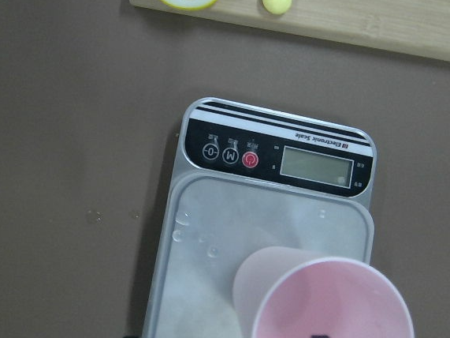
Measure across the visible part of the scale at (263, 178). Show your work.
Real size: about 14.5 cm
Edge pixels: (165, 215), (370, 253)
Apparent size = sqrt((370 - 165)^2 + (253 - 215)^2) = 208 px
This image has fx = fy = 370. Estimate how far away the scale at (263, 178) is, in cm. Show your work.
Depth = focal length * real size / apparent size = 370 * 14.5 / 208 = 25.8 cm
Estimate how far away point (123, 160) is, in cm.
27.4
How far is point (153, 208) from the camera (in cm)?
27.5
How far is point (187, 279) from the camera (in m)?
0.239
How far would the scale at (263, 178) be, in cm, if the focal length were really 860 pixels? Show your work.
Depth = focal length * real size / apparent size = 860 * 14.5 / 208 = 60.0 cm
